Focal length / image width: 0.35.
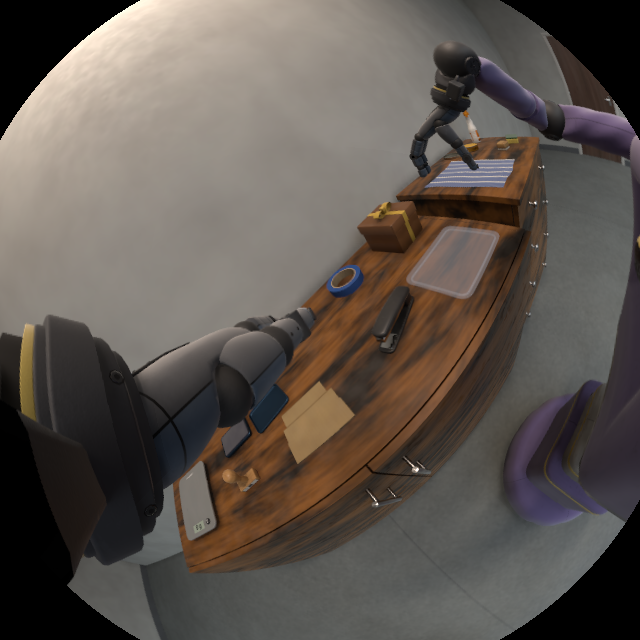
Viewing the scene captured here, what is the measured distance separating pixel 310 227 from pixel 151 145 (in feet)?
1.784

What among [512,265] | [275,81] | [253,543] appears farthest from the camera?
[275,81]

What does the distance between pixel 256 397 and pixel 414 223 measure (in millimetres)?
664

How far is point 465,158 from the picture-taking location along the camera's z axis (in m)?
0.234

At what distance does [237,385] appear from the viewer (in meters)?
0.066

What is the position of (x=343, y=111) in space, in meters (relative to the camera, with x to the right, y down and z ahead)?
(0.080, -0.710, 0.513)

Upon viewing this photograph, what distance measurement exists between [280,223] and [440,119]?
49.0 centimetres

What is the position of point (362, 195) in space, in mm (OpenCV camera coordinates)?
(147, -431, 673)

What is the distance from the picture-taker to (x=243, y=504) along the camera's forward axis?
351 millimetres

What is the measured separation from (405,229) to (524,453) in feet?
3.052

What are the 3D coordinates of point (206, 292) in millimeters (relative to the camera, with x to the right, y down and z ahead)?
(-318, -77, 561)

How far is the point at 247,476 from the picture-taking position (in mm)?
382

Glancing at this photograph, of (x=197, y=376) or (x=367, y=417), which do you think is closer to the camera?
(x=197, y=376)

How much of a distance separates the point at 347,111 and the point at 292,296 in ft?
2.271

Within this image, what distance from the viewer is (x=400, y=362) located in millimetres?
389

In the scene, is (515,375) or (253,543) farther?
(515,375)

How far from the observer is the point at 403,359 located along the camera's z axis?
0.389m

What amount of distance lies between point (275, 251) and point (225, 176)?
26.6 cm

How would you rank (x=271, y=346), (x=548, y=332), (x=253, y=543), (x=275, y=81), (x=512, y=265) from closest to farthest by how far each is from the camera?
(x=271, y=346) < (x=253, y=543) < (x=512, y=265) < (x=275, y=81) < (x=548, y=332)

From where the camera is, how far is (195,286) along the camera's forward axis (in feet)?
1.770

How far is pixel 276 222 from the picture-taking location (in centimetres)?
58.3

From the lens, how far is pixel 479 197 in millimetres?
451

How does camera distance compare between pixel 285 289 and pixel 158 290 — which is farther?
pixel 285 289
